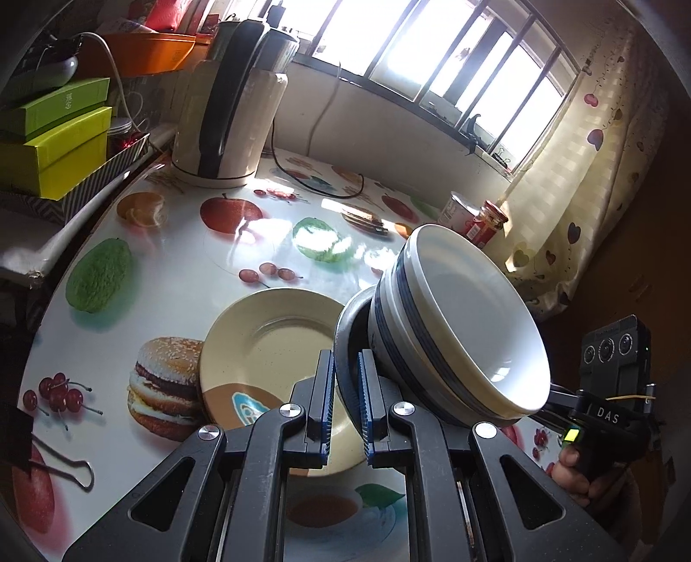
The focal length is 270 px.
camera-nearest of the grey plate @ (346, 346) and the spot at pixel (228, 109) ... grey plate @ (346, 346)
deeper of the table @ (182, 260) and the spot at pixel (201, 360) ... table @ (182, 260)
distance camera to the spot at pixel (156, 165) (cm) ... 30.2
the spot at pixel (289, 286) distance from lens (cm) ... 27.0
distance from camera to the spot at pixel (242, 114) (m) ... 0.261
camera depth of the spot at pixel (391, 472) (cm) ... 18.1
